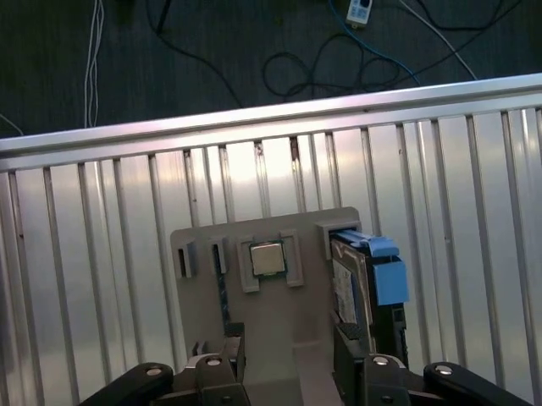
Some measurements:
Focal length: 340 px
nearest pick (the point at (412, 266), the point at (401, 46)) ... The point at (412, 266)
real distance the point at (410, 35) to the point at (401, 46) ... 0.05 meters
camera-to-point at (291, 327) distance ... 0.37 meters
the point at (410, 35) distance from lens ... 1.22 meters
